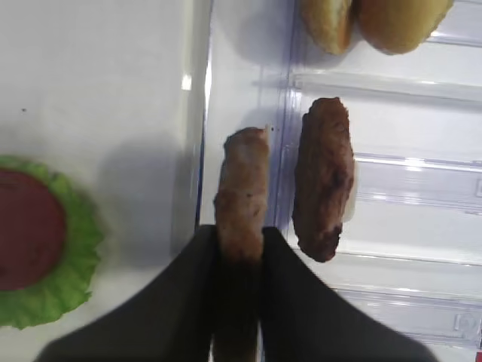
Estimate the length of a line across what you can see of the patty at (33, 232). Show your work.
Actual span: about 6.9 cm
Edges: (33, 178), (33, 283)
Apparent span = 283 - 178 = 105 px
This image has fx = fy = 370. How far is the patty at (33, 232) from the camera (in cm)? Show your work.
Distance from the camera = focal length * actual span / apparent span = 370 * 6.9 / 105 = 24.3 cm
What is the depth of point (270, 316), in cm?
8.9
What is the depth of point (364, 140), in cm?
26.1
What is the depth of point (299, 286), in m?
0.081
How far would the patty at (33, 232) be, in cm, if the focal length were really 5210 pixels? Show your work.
Distance from the camera = focal length * actual span / apparent span = 5210 * 6.9 / 105 = 342.4 cm
